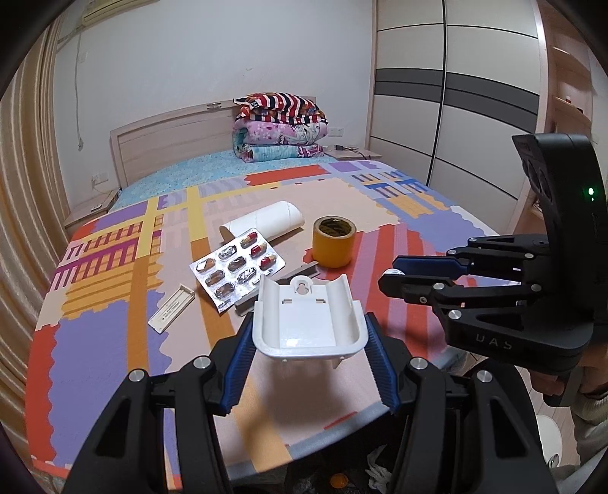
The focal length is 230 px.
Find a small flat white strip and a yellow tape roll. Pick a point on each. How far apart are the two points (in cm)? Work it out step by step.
Small flat white strip: at (171, 310), depth ≈ 20.2 cm
Yellow tape roll: at (335, 247), depth ≈ 24.5 cm
Offset in the image plane ≈ 17.8 cm
Depth offset = 24.5 - 20.2 = 4.3 cm
Straight-line distance = sqrt(offset in the image plane^2 + depth offset^2) = sqrt(17.8^2 + 4.3^2) = 18.3 cm
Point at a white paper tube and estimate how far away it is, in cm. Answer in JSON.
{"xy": [263, 223], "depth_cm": 27.7}
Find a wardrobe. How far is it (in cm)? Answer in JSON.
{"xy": [455, 94], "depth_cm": 118.6}
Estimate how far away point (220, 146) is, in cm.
170.4
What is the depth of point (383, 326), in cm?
20.3
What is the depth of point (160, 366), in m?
0.156
